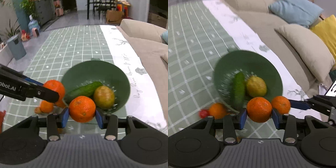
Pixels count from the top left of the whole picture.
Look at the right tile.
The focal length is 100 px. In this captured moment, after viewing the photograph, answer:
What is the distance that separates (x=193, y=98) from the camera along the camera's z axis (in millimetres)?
253

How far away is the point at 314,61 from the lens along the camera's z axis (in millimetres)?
477

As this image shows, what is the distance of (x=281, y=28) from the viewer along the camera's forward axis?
1.812ft

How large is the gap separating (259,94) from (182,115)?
0.745 feet

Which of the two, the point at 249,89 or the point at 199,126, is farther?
the point at 249,89

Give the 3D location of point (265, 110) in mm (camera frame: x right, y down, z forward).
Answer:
(18, 37, 137)

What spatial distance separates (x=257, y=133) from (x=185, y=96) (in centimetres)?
23.2

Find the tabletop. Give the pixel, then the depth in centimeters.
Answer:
[178, 63], 27.4 centimeters

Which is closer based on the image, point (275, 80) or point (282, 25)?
point (275, 80)

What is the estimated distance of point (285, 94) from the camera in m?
0.382

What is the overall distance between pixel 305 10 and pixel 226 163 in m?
1.088

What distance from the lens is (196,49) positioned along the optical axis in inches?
12.77

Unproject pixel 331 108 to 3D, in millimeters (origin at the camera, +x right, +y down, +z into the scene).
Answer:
(143, 43, 139)

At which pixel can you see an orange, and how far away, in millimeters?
(259, 109), 137 millimeters

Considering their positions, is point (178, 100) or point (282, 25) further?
point (282, 25)

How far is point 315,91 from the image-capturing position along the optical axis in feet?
1.598

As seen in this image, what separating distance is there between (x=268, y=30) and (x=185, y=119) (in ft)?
2.007

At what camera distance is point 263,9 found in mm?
743

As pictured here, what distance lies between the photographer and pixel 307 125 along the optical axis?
76 mm
